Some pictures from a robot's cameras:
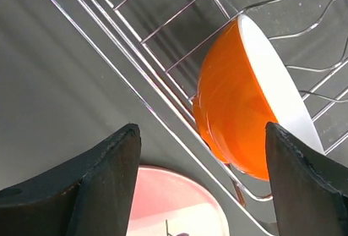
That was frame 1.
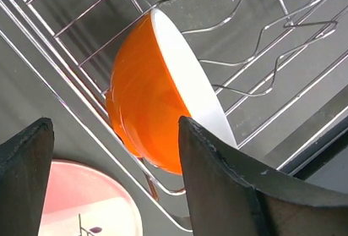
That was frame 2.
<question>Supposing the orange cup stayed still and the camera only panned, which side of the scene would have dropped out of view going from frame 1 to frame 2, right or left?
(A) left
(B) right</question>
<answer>(A)</answer>
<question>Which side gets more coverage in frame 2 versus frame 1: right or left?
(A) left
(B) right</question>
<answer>(B)</answer>
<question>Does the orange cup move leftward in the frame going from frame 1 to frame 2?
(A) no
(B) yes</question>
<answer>(B)</answer>
